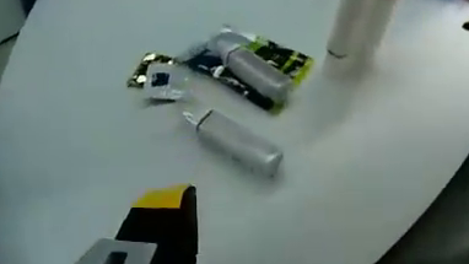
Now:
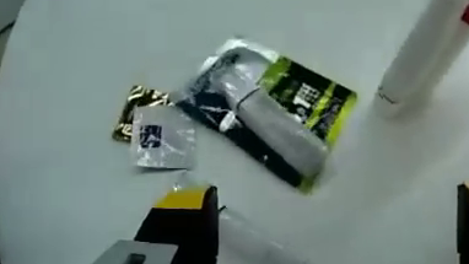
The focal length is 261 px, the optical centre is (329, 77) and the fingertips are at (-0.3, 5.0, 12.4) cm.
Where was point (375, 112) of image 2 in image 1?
[328, 69]
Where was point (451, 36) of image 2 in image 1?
[372, 4]
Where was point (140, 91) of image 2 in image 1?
[152, 56]
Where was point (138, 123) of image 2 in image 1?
[150, 73]
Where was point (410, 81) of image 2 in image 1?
[347, 38]
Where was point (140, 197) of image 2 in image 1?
[148, 122]
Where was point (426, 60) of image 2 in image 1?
[356, 18]
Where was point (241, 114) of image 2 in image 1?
[229, 65]
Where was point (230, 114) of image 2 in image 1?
[221, 67]
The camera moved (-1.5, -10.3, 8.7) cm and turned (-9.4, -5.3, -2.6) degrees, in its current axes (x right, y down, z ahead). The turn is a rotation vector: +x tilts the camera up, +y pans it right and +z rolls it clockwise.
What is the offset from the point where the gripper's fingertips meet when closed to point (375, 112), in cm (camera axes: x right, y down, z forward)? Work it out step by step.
Same point in image 1: (328, 69)
Lens distortion: small
With the camera's turn undone = (328, 69) rotated by (9.4, 5.3, 2.6) degrees = (354, 26)
Shift in y = 26 - 112 = -86 px
Pixels from centre = 26 - 77 = -51 px
Depth = (focal length × move down - pixels from centre × move ahead) / shift = (261 × (-10.3) - (-51) × 8.7) / (-86) = (-2688.3 - (-443.7)) / (-86) = -2244.6 / (-86) = 26.1 cm
Right of the camera = (x - centre x) × depth / focal length = (375 - 329) × 26.1 / 261 = 4.6 cm
Down from the camera = (y - centre y) × depth / focal length = (112 - 77) × 26.1 / 261 = 3.5 cm
From the fingertips = (right, down, depth) - fingertips = (4.6, 3.5, 26.1) - (-0.3, 5.0, 12.4) = (4.9, -1.5, 13.7) cm
Between the fingers? no
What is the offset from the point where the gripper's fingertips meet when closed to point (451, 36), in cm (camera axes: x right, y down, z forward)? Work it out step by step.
Same point in image 1: (372, 4)
Lens distortion: significant, but it mostly cancels in the depth
With the camera's turn undone = (372, 4) rotated by (9.4, 5.3, 2.6) degrees = (405, -44)
Shift in y = -44 - 36 = -80 px
Pixels from centre = -44 - 77 = -121 px
Depth = (focal length × move down - pixels from centre × move ahead) / shift = (261 × (-10.3) - (-121) × 8.7) / (-80) = (-2688.3 - (-1052.7)) / (-80) = -1635.6 / (-80) = 20.4 cm
Right of the camera ≈ 10.4 cm
Down from the camera ≈ -3.6 cm
From the fingertips = (right, down, depth) - fingertips = (10.4, -3.6, 20.4) - (-0.3, 5.0, 12.4) = (10.7, -8.6, 8.0) cm
Between the fingers? no
